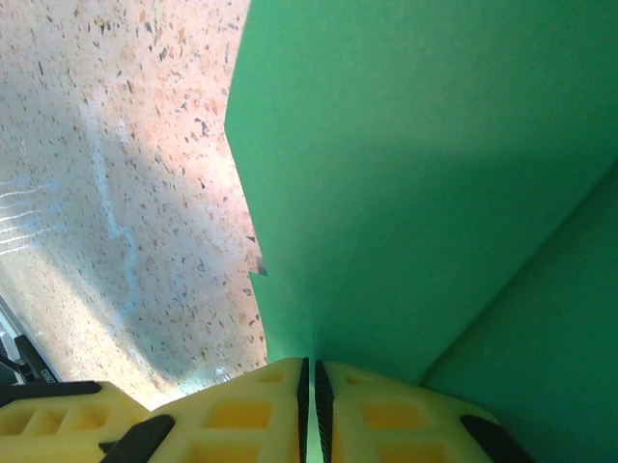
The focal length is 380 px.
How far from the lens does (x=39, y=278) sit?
0.283 metres

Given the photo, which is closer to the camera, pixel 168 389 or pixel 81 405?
pixel 81 405

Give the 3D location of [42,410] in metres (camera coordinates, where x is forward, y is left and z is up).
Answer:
(0.119, 0.085, -0.056)

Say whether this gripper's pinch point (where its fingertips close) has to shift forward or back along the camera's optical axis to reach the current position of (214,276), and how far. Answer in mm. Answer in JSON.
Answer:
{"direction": "forward", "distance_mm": 20}

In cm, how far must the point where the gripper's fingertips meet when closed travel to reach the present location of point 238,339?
3.3

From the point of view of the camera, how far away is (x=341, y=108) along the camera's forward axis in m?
0.065

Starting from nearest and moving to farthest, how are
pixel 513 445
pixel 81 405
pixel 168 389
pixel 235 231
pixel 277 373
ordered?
pixel 513 445
pixel 277 373
pixel 235 231
pixel 81 405
pixel 168 389

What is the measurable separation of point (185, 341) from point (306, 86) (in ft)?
0.362

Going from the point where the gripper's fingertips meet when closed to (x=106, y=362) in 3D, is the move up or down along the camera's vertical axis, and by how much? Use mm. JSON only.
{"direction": "down", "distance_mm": 44}

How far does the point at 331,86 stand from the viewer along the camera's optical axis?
0.064 m

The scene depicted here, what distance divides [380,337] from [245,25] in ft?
0.221

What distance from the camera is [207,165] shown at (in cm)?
9.8

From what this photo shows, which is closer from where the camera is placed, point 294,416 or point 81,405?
point 294,416

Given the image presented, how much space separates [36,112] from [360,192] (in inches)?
6.94

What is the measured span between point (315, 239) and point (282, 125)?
24 millimetres

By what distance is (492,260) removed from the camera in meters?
0.056

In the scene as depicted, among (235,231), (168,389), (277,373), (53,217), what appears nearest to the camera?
(277,373)

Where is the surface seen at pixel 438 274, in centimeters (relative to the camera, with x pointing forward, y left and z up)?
(6.2, -2.1, -0.6)

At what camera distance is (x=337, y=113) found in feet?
0.214

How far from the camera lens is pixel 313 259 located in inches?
3.18

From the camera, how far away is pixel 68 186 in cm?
17.4

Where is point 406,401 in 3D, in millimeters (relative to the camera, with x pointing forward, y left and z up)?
(67, -17, -30)

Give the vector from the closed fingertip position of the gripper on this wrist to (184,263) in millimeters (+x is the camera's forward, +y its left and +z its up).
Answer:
(30, 42, 25)

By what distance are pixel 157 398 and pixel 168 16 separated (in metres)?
0.172

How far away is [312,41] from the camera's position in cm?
6.4

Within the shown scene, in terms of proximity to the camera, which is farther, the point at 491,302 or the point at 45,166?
the point at 45,166

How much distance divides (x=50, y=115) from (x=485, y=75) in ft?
0.580
